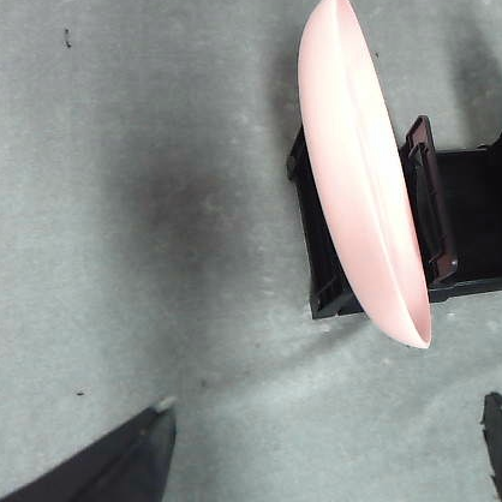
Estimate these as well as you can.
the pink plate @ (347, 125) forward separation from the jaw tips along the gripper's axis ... 5.2 in
